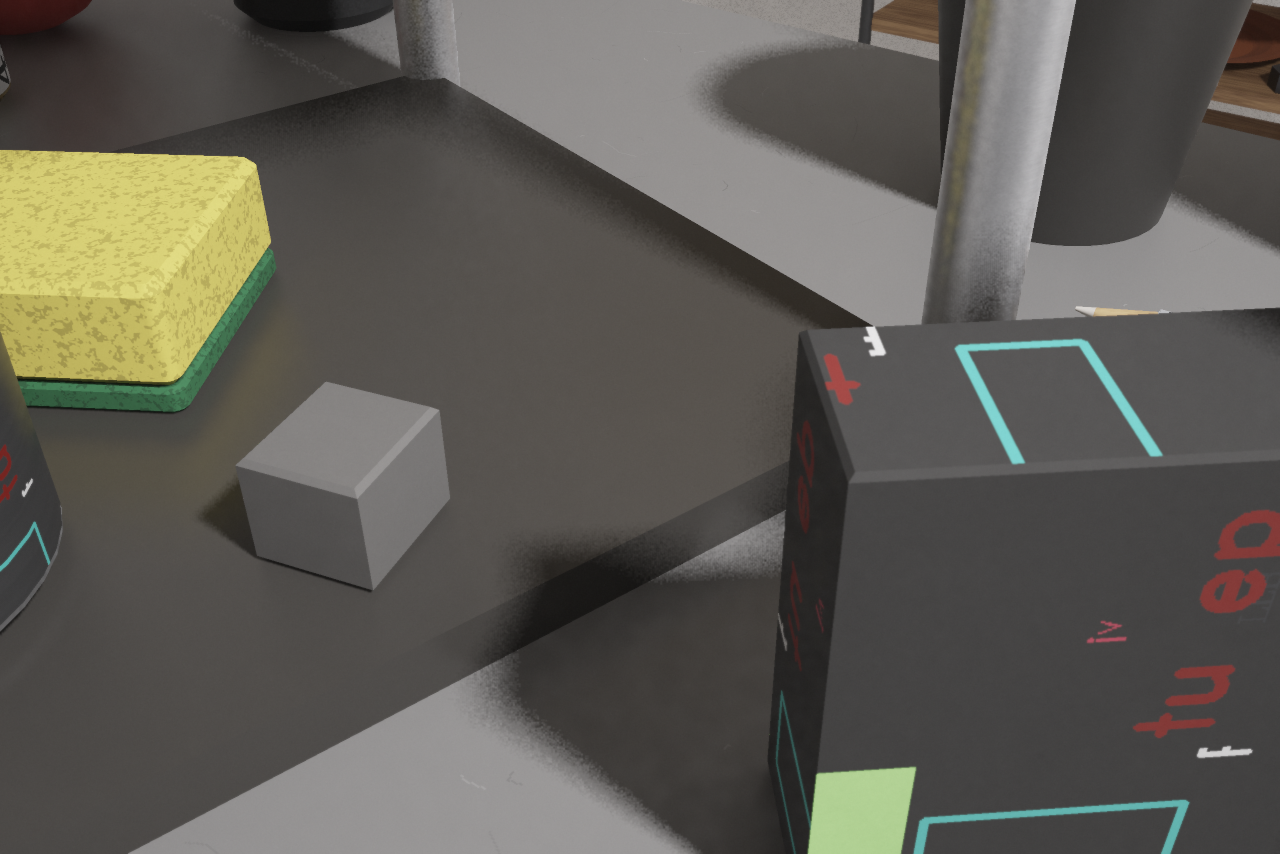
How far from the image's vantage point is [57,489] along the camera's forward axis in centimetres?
23.9

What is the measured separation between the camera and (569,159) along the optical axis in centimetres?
35.3

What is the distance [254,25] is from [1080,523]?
0.421 m

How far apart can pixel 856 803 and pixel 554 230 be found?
0.624 feet

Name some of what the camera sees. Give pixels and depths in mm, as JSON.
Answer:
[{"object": "block", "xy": [345, 483], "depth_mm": 205}]

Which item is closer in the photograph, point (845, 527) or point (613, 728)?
point (845, 527)

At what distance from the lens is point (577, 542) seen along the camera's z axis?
226 mm

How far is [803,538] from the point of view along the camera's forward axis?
16.0cm

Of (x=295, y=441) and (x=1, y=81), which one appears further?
(x=1, y=81)

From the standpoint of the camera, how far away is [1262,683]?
0.508 feet

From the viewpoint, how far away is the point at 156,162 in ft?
0.938

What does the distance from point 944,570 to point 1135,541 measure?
0.068 feet

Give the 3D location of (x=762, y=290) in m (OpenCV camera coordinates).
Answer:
(0.028, -0.031, 0.295)

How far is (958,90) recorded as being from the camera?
0.752 ft

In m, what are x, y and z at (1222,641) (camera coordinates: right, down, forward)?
(0.067, 0.025, 0.150)

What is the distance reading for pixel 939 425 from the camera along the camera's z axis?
13.9 centimetres

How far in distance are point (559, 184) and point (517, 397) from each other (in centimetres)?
9.8

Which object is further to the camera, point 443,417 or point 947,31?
point 947,31
